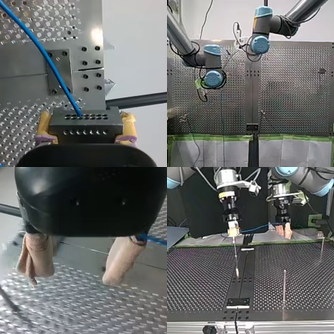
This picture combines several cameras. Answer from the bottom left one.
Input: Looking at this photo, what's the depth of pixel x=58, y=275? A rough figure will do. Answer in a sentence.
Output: That's 47 cm.
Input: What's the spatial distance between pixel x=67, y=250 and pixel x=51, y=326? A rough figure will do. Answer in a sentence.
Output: That's roughly 19 cm.
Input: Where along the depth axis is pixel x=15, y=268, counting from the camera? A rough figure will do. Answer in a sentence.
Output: It's 49 cm away.
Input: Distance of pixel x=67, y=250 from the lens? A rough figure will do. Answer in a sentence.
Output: The depth is 52 cm.
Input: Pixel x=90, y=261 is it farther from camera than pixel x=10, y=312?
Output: yes
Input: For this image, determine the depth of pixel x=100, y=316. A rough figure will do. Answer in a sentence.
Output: Pixel x=100, y=316 sits about 40 cm away.
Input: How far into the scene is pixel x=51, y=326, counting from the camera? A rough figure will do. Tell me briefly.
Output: 39 cm from the camera.
